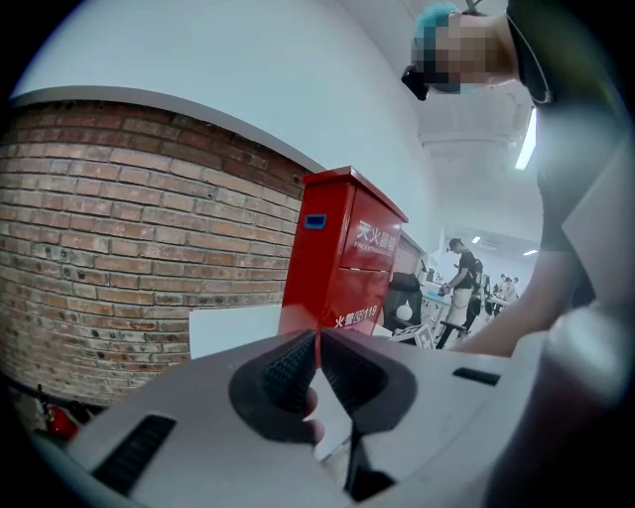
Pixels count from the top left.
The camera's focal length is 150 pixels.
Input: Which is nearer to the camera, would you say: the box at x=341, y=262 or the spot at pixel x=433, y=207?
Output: the box at x=341, y=262
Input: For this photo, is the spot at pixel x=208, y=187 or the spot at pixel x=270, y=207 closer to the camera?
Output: the spot at pixel x=208, y=187
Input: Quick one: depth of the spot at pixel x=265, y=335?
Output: 0.488 metres
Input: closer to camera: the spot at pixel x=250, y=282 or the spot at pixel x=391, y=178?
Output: the spot at pixel x=250, y=282
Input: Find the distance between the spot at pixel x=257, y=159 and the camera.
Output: 0.534 metres
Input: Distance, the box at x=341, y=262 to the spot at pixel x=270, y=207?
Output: 0.448 metres
